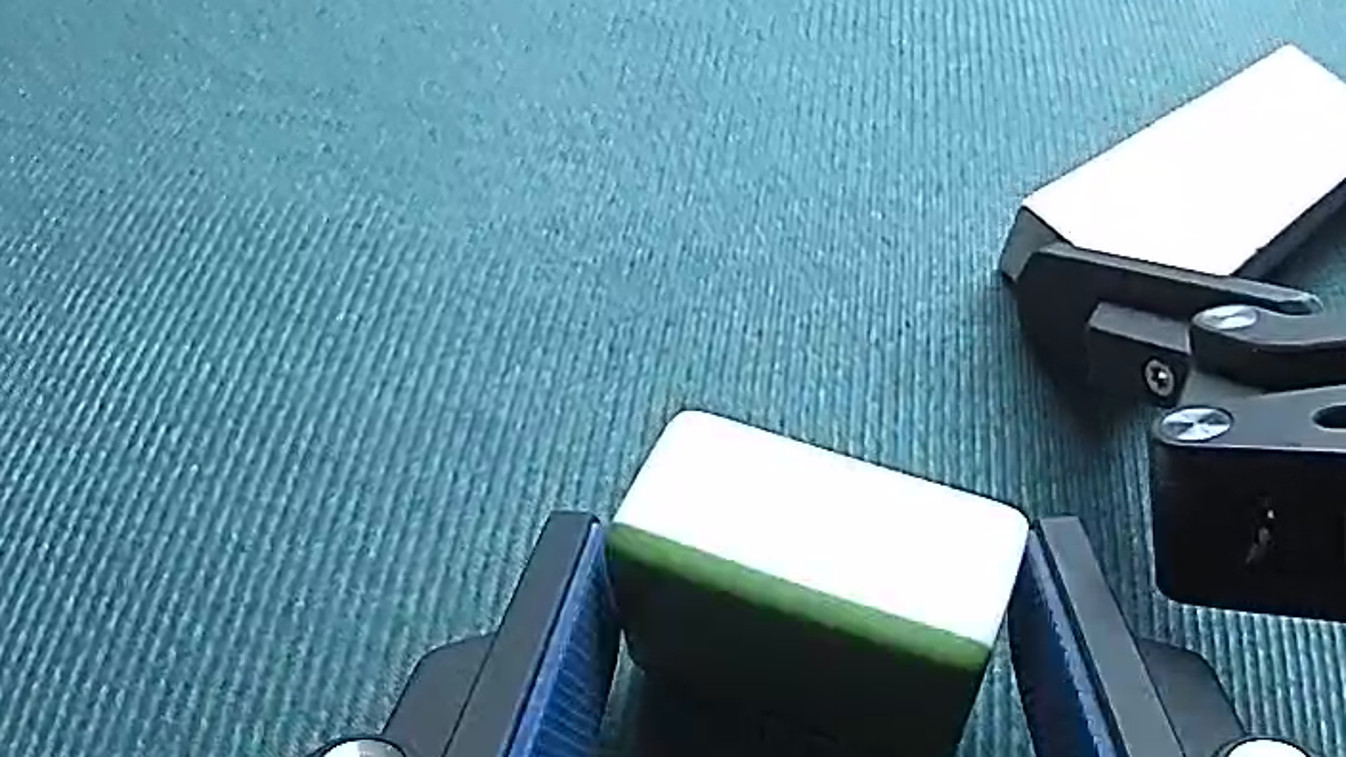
**Question:** To bring the white block at 1207,165 to the green table cloth at 194,127, should the robot move it toward the left or the right side of the image?
**Answer:** left

**Question:** Vertically in the frame, which direction is the white block at 1207,165 from the mahjong tile at 819,585: down or up?
**Answer:** up

**Question:** Relative to where the mahjong tile at 819,585 is, is the green table cloth at 194,127 farther from the lens or closer to it?
**Answer:** farther

**Question:** Is the mahjong tile at 819,585 narrower than 7 cm or not? Write 1 for yes and 0 for no.
**Answer:** 1

**Question:** In the image, is the green table cloth at 194,127 up or down from the mahjong tile at 819,585?
**Answer:** up

**Question:** When the mahjong tile at 819,585 is moved to the green table cloth at 194,127, does it go right or left in the photo?
**Answer:** left

**Question:** Measured from the camera, is the white block at 1207,165 farther or closer than the mahjong tile at 819,585?
**Answer:** farther

